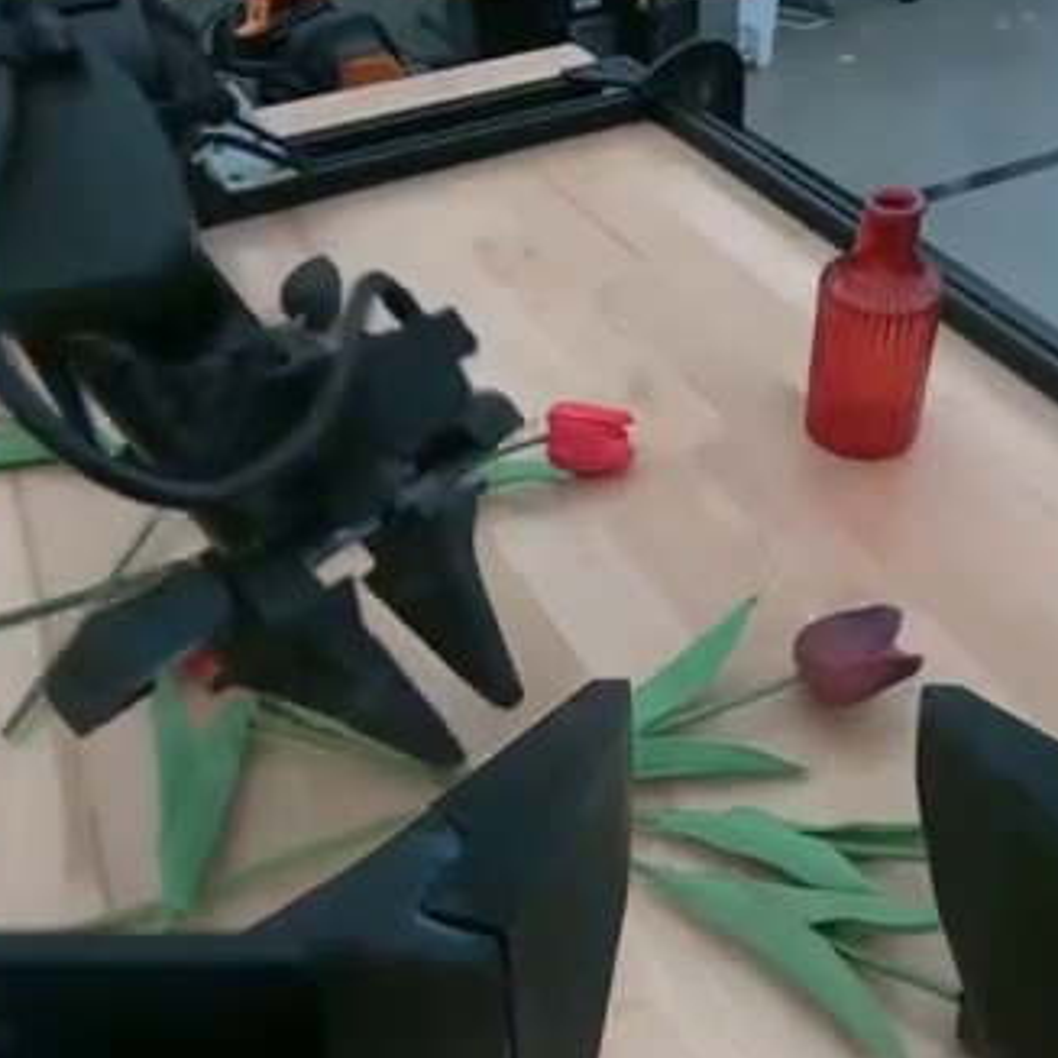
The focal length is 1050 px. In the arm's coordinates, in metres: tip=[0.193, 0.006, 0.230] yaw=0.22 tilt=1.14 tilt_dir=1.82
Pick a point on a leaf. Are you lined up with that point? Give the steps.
Leaf: at (739, 829)
Spot straight below the gripper: below the image
Gap right in the image ≈ -0.005 m
Gap up in the image ≈ 0.125 m
Image right, in the arm's axes = (cos(yaw), sin(yaw)) = (cos(0.22), sin(0.22)) = (0.976, 0.218)
Image up, in the arm's axes = (-sin(yaw), cos(yaw)) = (-0.218, 0.976)
Move = gap right * image right + gap up * image up = -0.005 * (0.976, 0.218) + 0.125 * (-0.218, 0.976) = (-0.032, 0.121) m
Goal = tip + move = (0.193, 0.006) + (-0.032, 0.121) = (0.161, 0.127) m
Distance to move = sqrt((-0.032)^2 + 0.121^2) = 0.125 m
Lined up (within 0.02 m)? 0.125 >= 0.02, so no
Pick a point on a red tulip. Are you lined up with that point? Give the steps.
Red tulip: at (855, 664)
Spot straight below the gripper: below the image
Gap right in the image ≈ 0.041 m
Gap up in the image ≈ 0.182 m
Image right, in the arm's axes = (cos(yaw), sin(yaw)) = (cos(0.22), sin(0.22)) = (0.976, 0.218)
Image up, in the arm's axes = (-sin(yaw), cos(yaw)) = (-0.218, 0.976)
Move = gap right * image right + gap up * image up = 0.041 * (0.976, 0.218) + 0.182 * (-0.218, 0.976) = (0.000, 0.187) m
Goal = tip + move = (0.193, 0.006) + (0.000, 0.187) = (0.193, 0.193) m
Distance to move = sqrt(0.000^2 + 0.187^2) = 0.187 m
Lined up (within 0.02 m)? 0.187 >= 0.02, so no
